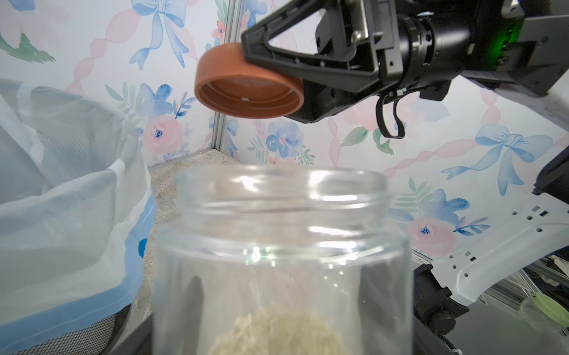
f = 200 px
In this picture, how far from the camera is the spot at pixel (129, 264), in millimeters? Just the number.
161
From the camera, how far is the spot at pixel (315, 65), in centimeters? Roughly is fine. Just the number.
12
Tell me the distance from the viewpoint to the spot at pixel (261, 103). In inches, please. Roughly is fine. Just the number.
7
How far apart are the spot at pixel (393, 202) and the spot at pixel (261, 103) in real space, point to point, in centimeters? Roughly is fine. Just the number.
62
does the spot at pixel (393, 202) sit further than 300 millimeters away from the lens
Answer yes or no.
yes
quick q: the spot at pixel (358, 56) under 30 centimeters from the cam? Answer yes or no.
yes
